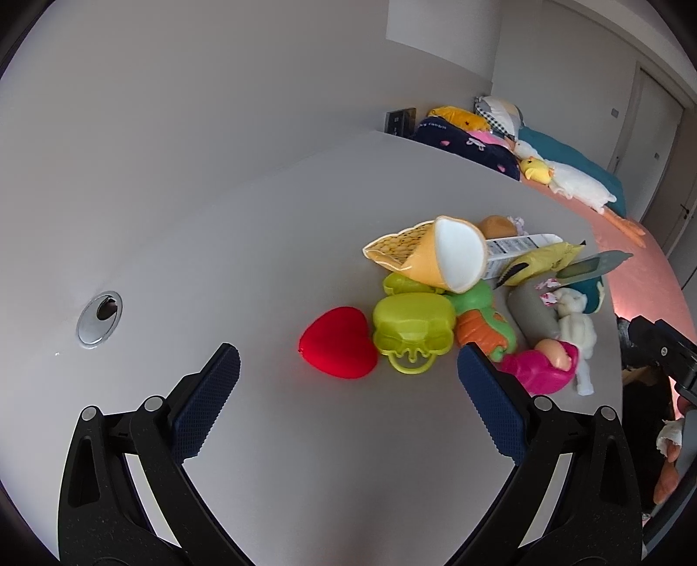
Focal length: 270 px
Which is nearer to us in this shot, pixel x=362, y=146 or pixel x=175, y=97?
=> pixel x=175, y=97
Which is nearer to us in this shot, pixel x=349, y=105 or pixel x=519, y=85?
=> pixel x=349, y=105
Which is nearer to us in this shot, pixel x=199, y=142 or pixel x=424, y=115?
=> pixel x=199, y=142
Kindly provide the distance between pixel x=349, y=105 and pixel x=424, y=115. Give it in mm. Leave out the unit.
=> 448
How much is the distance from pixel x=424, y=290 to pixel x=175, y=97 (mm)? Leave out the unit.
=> 288
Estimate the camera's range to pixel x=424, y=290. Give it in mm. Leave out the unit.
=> 188
